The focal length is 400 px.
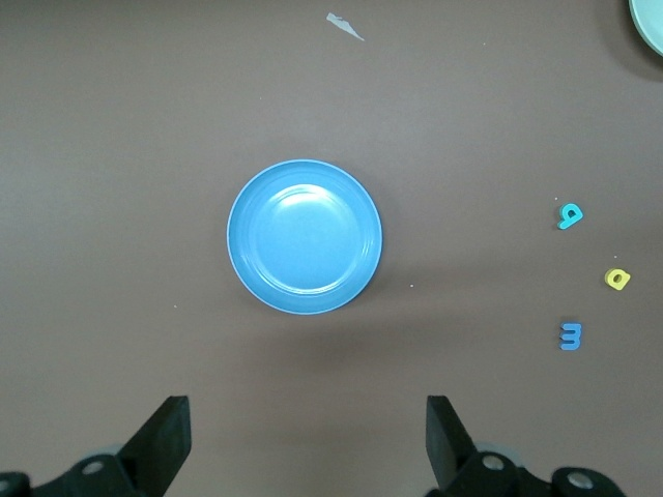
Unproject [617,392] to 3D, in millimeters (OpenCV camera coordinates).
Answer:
(383, 190, 538)

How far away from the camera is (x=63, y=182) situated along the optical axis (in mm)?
539

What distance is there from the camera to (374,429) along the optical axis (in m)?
0.563

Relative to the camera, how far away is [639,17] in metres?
0.458

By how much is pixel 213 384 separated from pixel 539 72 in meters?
0.592

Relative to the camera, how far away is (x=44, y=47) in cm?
51.5

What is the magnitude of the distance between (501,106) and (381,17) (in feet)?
0.605

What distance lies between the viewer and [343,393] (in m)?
0.559

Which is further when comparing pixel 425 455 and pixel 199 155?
pixel 425 455

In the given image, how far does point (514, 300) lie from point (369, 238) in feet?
0.689

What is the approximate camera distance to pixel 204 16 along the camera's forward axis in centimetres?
50.0

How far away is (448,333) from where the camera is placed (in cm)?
53.9

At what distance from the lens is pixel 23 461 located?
601 millimetres

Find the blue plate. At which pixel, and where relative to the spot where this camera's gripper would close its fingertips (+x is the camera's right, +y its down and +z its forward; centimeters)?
[305, 237], offset (-2.8, -8.2, 36.2)

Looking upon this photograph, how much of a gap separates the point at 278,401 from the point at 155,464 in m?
0.467

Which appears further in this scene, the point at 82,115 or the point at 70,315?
the point at 70,315

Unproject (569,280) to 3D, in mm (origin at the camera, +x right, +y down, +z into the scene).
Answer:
(306, 35, 521)

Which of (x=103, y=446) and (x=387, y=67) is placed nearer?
(x=387, y=67)
